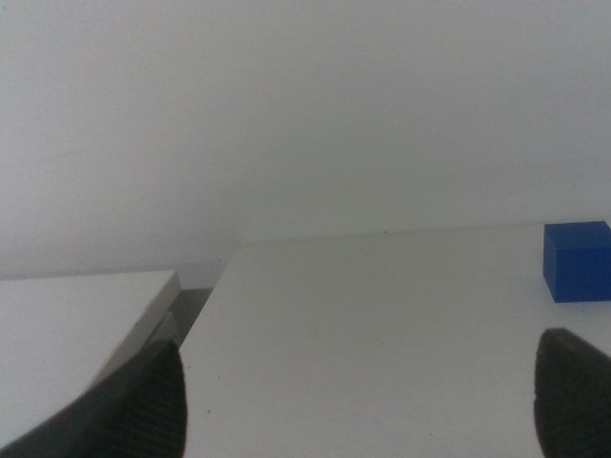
the spot at pixel 275,85/the blue cube located at 581,260 closer to camera = The blue cube located at 581,260.
the spot at pixel 289,131 z-depth = 61.3 centimeters.
range to the spot at pixel 261,270 = 60.7 centimeters.
the spot at pixel 564,196 camera depth = 59.7 centimeters.
sensor-to-spot at pixel 479,134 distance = 58.4 centimeters.
direct distance the spot at pixel 275,85–the blue cube located at 581,260 = 33.8 centimeters.
